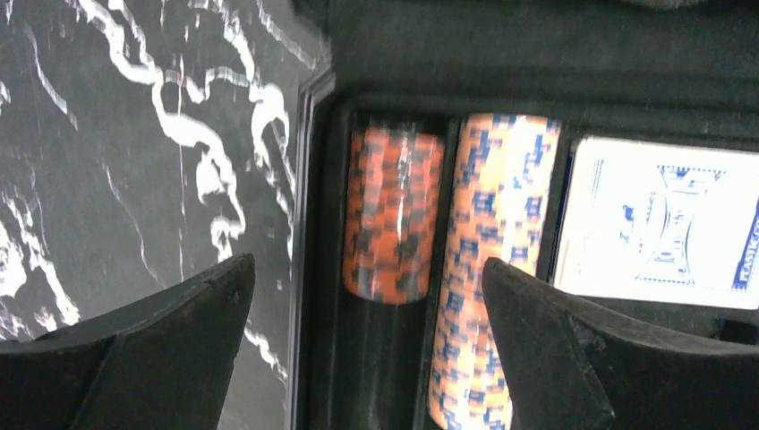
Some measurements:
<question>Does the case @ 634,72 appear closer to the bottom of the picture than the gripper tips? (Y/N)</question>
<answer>N</answer>
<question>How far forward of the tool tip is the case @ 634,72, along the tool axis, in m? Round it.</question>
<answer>0.03</answer>
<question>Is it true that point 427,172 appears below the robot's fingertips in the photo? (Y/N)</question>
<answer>N</answer>
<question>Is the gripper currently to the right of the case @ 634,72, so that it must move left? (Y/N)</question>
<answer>N</answer>
